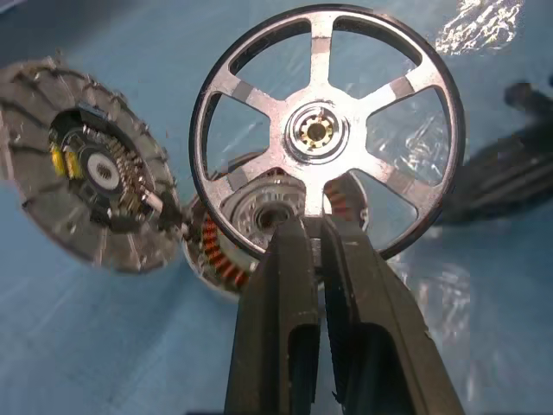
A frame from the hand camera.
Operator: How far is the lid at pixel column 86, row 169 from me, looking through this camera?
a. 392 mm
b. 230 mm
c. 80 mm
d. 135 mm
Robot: d.
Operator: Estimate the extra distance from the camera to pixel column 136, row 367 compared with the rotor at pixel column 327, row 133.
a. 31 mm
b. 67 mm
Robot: b.
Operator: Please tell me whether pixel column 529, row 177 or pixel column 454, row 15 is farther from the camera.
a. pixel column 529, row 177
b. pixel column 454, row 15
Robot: b.
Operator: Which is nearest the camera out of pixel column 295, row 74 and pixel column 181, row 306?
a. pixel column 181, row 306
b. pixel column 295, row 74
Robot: a.
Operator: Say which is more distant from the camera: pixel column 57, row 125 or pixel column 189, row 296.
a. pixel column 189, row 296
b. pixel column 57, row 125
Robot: a.
